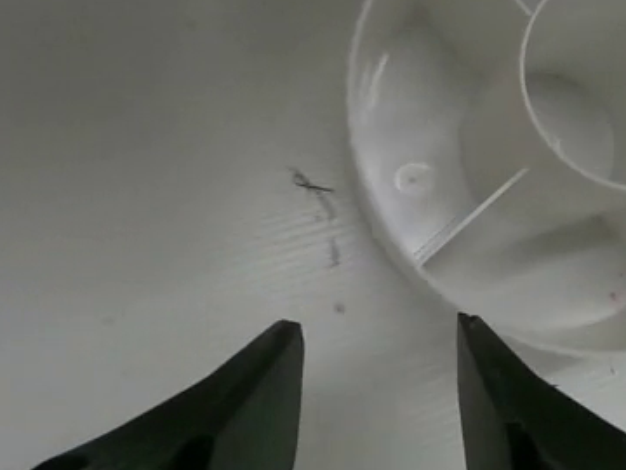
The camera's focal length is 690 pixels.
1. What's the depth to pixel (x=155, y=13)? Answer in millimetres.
299 millimetres
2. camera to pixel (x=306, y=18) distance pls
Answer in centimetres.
29.5 centimetres
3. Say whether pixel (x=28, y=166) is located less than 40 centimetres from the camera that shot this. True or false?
true
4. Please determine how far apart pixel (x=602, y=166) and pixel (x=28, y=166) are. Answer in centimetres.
23.9 centimetres
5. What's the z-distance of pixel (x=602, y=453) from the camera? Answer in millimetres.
72 millimetres
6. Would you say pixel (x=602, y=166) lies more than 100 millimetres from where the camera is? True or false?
true
